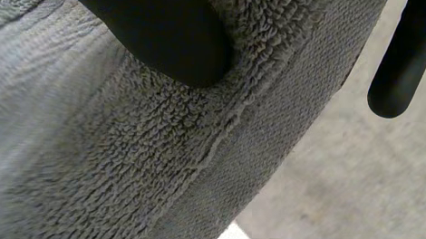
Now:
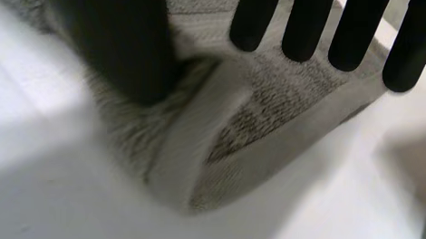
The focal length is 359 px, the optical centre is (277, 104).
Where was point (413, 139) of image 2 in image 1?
out of view
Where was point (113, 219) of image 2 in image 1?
out of view
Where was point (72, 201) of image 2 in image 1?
out of view
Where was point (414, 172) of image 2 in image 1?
out of view
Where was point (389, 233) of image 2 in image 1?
out of view
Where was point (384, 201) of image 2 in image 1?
out of view
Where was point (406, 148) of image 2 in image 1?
out of view
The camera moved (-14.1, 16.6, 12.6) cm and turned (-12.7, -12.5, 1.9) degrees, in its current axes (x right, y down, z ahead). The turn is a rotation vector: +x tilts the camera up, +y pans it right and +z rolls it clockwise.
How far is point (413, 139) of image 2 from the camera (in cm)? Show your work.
Same point in image 1: out of view, so can't triangulate
Estimated depth ~ 27.7 cm
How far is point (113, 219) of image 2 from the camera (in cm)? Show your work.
Same point in image 1: out of view, so can't triangulate
Estimated depth ~ 12.5 cm
